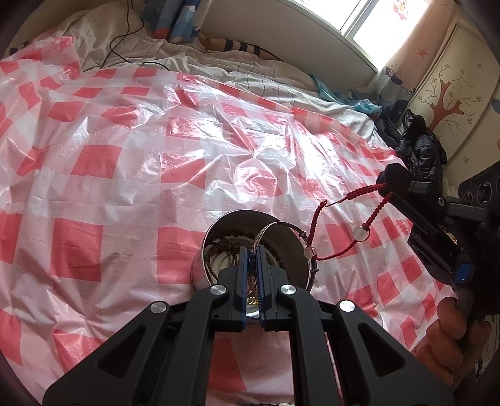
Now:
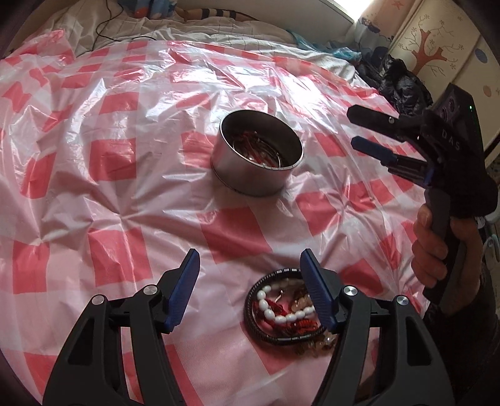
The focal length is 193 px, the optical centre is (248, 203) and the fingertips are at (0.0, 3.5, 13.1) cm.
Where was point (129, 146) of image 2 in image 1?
[95, 237]
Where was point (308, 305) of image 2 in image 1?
out of view
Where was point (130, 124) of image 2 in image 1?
[100, 201]
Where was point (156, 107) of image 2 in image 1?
[136, 179]
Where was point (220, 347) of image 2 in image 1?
out of view
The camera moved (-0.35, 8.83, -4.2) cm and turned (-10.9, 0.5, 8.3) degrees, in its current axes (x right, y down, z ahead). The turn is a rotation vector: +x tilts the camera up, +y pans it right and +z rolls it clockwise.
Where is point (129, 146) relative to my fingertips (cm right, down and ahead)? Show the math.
Match in image 1: (95, 237)
Lens distortion: too large to triangulate
Estimated depth ≈ 17.8 cm
Right of the camera ≈ -13.1 cm
Down from the camera ≈ -6.4 cm
Offset = (right, down, depth) - fingertips = (-13.1, -6.4, 17.8) - (0.0, 3.5, 13.1) = (-13.1, -9.9, 4.7) cm
Would the fingertips close on that exact spot? no
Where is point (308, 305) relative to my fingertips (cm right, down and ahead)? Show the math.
Match in image 1: out of view, so can't triangulate
Estimated depth ≈ 15.1 cm
Right of the camera ≈ 5.4 cm
Down from the camera ≈ 9.2 cm
Offset = (right, down, depth) - fingertips = (5.4, 9.2, 15.1) - (0.0, 3.5, 13.1) = (5.4, 5.7, 2.0) cm
Would the fingertips close on that exact spot? no
